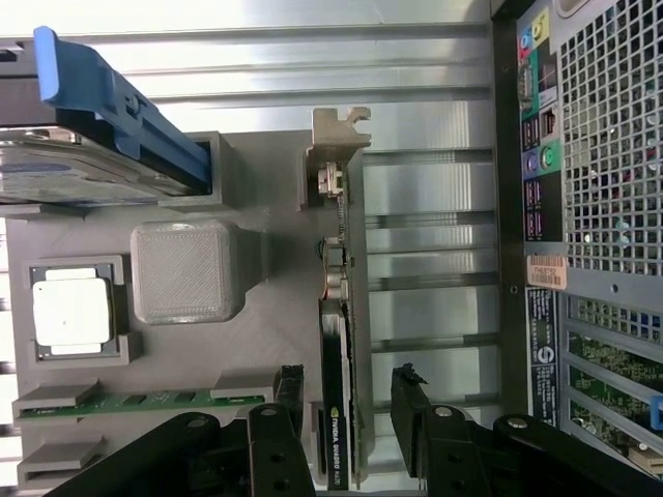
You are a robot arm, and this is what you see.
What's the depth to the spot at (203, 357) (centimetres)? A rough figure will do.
25 centimeters.

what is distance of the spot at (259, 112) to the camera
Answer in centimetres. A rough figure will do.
It's roughly 25 centimeters from the lens.

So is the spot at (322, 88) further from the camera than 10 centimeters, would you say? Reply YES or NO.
YES

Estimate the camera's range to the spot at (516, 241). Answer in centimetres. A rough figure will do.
It's roughly 24 centimeters from the lens.

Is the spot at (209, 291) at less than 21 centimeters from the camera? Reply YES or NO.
YES

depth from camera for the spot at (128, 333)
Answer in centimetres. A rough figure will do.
About 24 centimeters from the camera.

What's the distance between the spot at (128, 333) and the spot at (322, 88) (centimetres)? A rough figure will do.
About 19 centimeters, straight-line.

